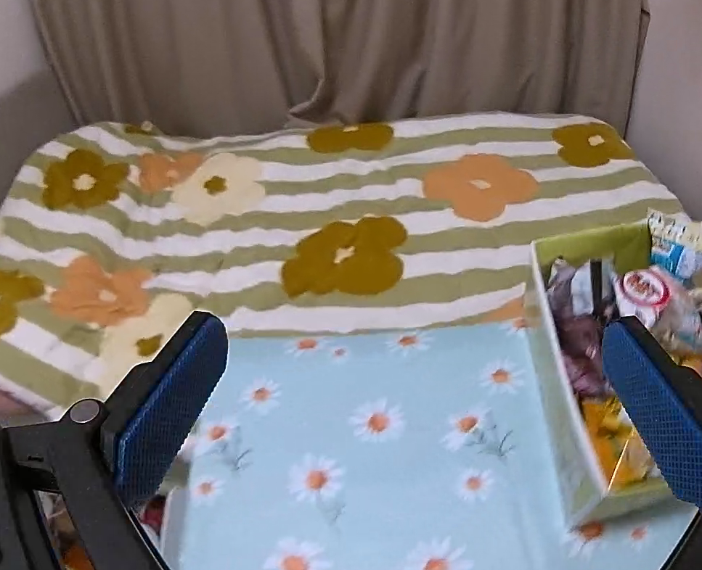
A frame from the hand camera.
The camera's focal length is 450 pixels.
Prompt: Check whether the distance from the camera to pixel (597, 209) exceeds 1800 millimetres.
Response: no

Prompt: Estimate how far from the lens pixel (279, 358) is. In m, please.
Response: About 0.581 metres from the camera.

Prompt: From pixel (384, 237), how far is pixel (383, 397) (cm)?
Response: Close to 54.8 centimetres.

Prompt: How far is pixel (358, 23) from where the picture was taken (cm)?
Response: 121.6 centimetres or so.

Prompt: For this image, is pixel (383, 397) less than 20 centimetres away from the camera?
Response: no

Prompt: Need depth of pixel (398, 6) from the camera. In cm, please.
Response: Estimated at 115.9 centimetres.

